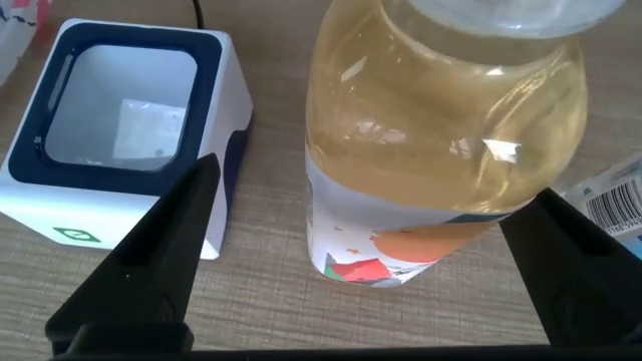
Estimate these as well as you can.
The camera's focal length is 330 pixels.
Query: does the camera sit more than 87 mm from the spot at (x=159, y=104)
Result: Yes.
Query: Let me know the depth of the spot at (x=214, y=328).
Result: 169 mm.
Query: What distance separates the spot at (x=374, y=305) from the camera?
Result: 175 mm.
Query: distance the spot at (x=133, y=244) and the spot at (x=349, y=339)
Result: 127 mm.
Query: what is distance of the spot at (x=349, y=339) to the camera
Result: 167 mm.
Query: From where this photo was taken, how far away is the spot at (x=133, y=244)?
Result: 77 mm.
